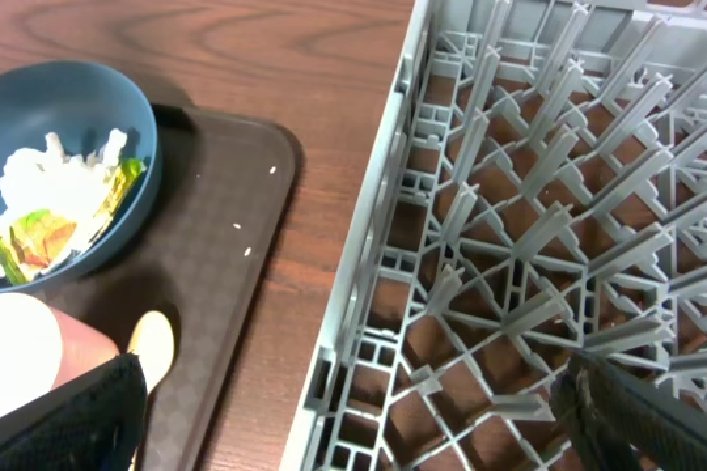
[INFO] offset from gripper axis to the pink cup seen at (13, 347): 18.0 cm left, 8.0 cm down
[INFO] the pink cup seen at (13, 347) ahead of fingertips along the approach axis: 10.8 cm
